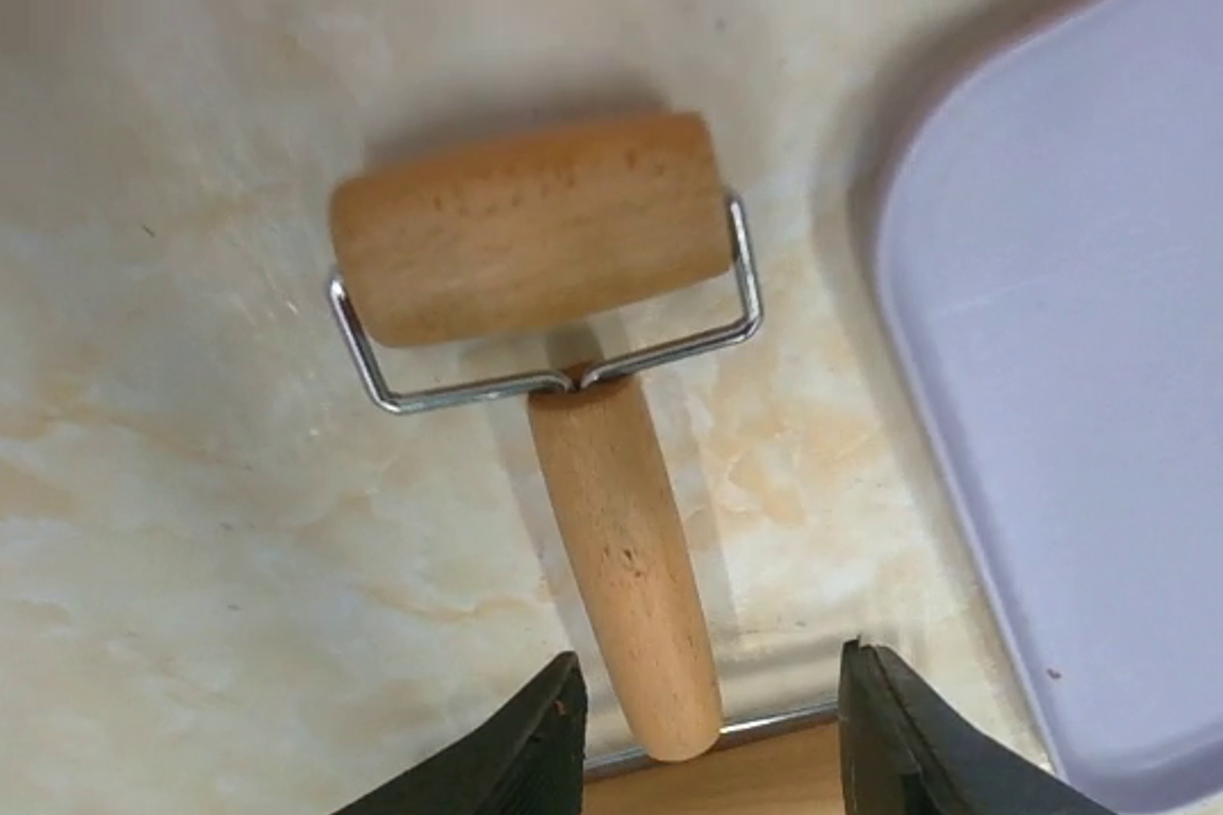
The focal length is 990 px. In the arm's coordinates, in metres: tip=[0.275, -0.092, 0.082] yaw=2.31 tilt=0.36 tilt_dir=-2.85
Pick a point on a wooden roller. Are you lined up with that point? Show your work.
Wooden roller: at (513, 235)
Where the gripper would land: (684, 504)
Offset right in the image ~ -0.027 m
Offset up in the image ~ 0.056 m
Image right, in the arm's axes = (cos(yaw), sin(yaw)) = (cos(2.31), sin(2.31)) = (-0.674, 0.739)
Image up, in the arm's axes = (-sin(yaw), cos(yaw)) = (-0.739, -0.674)
Move = offset right * image right + offset up * image up = -0.027 * (-0.674, 0.739) + 0.056 * (-0.739, -0.674) = (-0.023, -0.058) m
Goal = tip + move = (0.275, -0.092) + (-0.023, -0.058) = (0.252, -0.150) m
Length of the move = sqrt((-0.023)**2 + (-0.058)**2) = 0.062 m
Lined up (within 0.02 m)? 0.062 >= 0.02, so no
